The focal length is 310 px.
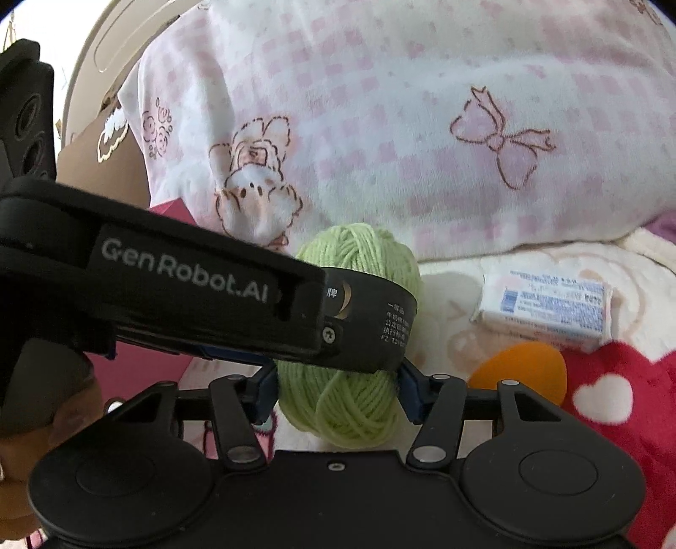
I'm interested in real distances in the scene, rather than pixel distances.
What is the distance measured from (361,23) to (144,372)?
1.090ft

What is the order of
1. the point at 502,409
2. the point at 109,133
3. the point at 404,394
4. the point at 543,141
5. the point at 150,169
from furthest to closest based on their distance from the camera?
the point at 109,133 > the point at 150,169 > the point at 543,141 > the point at 404,394 > the point at 502,409

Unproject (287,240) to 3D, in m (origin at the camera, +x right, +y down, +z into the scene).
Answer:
(-0.042, -0.046, 0.272)

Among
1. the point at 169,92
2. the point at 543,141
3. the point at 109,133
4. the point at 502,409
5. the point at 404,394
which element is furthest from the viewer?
the point at 109,133

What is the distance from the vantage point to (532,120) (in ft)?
0.511

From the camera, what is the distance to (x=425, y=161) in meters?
0.200

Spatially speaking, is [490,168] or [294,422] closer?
[294,422]

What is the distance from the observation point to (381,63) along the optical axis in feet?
0.642

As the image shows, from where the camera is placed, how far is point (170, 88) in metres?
0.273

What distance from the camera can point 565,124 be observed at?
14.5 cm

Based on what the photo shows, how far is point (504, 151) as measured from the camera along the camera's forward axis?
17.2 centimetres

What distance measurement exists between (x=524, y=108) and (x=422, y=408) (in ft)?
0.651

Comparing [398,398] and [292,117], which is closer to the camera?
[398,398]

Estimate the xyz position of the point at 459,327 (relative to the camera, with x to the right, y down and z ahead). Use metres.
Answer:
(0.077, 0.022, 0.184)

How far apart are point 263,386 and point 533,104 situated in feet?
0.751

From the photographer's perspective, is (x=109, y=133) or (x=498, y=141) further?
(x=109, y=133)

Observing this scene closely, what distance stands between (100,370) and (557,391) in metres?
0.276

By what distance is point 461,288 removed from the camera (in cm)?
20.5

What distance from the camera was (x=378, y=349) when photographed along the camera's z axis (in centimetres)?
12.0

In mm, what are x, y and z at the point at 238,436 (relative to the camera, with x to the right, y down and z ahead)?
(-22, 33, 64)

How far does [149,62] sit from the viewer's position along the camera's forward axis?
0.269 meters

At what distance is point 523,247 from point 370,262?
0.479 feet

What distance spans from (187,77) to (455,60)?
0.275 meters
